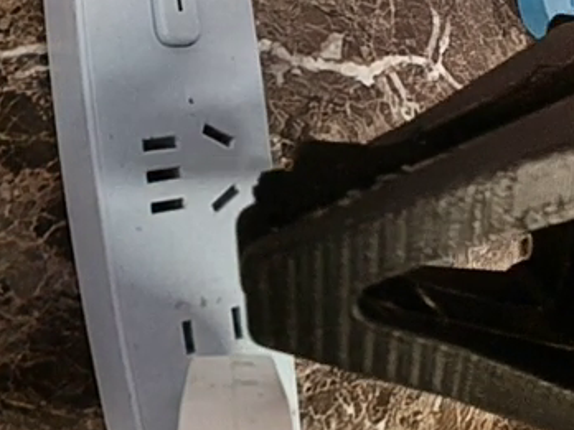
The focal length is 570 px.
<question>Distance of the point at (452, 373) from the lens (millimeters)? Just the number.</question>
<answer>76</answer>
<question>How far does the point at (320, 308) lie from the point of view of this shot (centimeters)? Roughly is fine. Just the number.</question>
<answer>7</answer>
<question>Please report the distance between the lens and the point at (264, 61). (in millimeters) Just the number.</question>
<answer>164</answer>
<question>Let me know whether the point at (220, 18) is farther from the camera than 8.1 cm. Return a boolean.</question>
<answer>true</answer>
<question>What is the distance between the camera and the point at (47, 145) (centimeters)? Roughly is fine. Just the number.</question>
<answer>12</answer>
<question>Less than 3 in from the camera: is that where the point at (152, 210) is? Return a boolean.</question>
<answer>false</answer>
